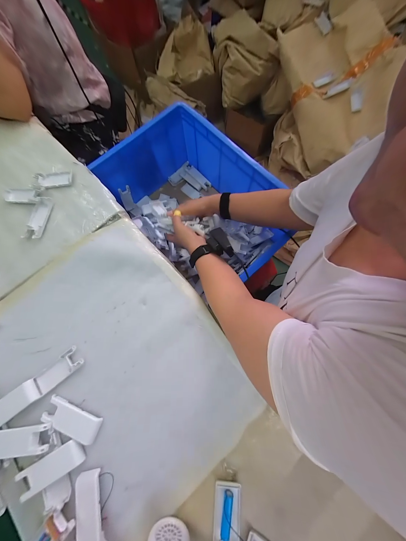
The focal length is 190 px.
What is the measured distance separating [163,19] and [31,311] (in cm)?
167.8

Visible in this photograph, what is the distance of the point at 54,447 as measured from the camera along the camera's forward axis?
30.8 cm

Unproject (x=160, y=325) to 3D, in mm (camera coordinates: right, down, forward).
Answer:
(-83, 108, 366)

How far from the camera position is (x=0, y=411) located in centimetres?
32.2

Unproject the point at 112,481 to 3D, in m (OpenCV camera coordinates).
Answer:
(-0.146, 0.339, 0.303)

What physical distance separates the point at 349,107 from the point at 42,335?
1262 millimetres

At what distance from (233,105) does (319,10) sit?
470 mm

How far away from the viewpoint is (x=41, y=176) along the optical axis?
45.3cm

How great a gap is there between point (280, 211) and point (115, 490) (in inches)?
23.24

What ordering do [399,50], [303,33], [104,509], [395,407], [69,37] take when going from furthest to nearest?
[303,33] → [399,50] → [69,37] → [104,509] → [395,407]

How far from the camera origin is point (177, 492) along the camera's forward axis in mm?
299

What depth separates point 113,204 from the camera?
0.441 meters

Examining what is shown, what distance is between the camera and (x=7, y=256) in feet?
1.319

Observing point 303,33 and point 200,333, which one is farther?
point 303,33

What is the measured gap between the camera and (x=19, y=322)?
37.3 centimetres

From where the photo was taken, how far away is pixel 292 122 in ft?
3.303

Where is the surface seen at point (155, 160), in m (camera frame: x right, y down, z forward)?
(-0.166, -0.387, 0.658)

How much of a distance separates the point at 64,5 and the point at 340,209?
2.443m

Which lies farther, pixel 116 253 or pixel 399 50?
pixel 399 50

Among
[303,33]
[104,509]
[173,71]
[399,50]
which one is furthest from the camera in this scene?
[173,71]

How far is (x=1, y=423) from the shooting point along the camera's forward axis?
0.318 m

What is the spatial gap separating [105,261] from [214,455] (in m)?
0.400

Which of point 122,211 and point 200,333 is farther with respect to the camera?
point 122,211
